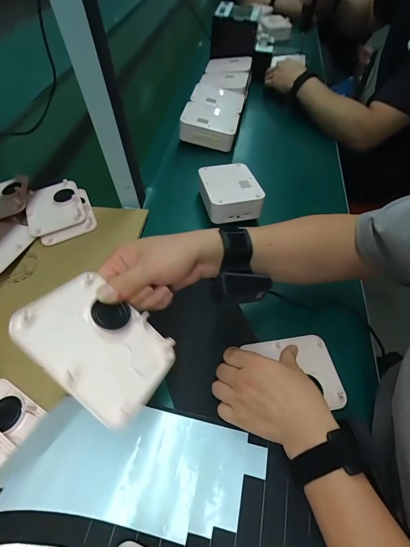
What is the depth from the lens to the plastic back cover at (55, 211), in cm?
52.3
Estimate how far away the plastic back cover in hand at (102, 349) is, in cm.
25.7
